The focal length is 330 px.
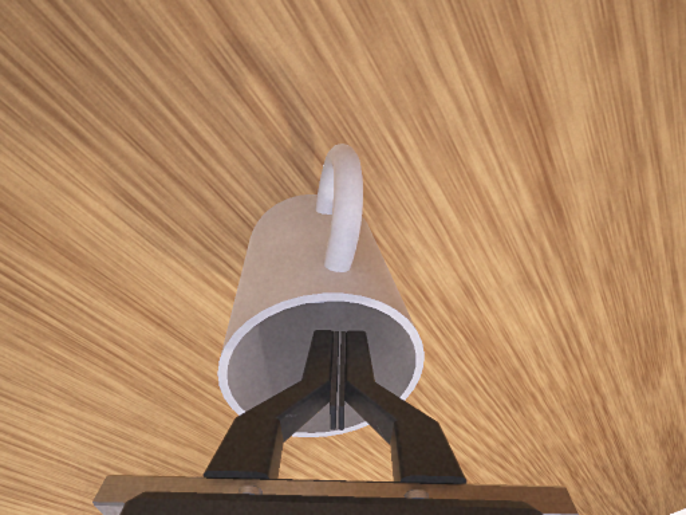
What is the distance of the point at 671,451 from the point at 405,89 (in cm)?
54.0

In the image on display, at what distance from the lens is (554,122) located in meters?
0.178

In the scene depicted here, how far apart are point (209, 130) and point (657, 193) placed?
269mm

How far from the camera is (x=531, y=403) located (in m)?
0.310

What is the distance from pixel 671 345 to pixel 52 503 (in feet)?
1.859

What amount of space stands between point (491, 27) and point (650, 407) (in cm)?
40.7

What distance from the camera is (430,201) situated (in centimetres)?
19.3

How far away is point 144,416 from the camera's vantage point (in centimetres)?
25.3

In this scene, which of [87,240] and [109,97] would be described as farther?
[87,240]

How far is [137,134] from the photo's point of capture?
156 millimetres

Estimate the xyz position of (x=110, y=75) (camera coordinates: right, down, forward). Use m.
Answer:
(-0.101, -0.079, 0.143)

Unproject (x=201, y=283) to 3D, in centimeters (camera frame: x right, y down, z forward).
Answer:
(-8.6, 1.6, 20.1)

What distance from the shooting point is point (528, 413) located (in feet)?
1.045

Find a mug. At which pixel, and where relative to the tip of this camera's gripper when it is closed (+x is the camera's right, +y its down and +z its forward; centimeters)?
(310,278), offset (-1.0, -2.3, -0.5)

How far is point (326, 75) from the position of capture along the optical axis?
6.05 inches

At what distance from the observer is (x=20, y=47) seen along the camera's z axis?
135mm

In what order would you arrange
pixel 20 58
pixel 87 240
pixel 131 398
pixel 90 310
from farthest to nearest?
pixel 131 398
pixel 90 310
pixel 87 240
pixel 20 58

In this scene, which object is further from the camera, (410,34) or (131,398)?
(131,398)
